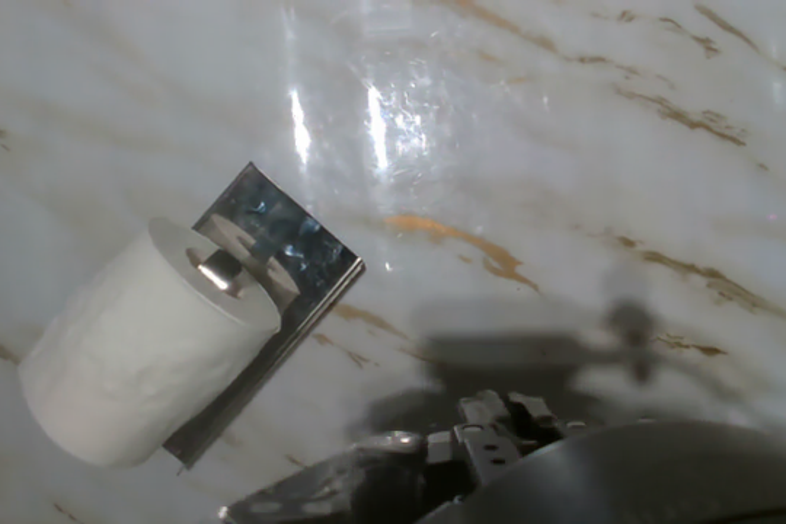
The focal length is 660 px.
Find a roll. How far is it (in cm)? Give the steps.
Position in the image: (152, 341)
Edges: (52, 439), (209, 281)
Apparent size = √((209 − 52)² + (439 − 281)²) = 223 px
True size ≈ 11.1 cm
Distance = focal length × true size / apparent size = 660 × 11.1 / 223 = 32.9 cm
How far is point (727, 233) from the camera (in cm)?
42.4
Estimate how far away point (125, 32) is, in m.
0.426
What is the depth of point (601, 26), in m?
0.416
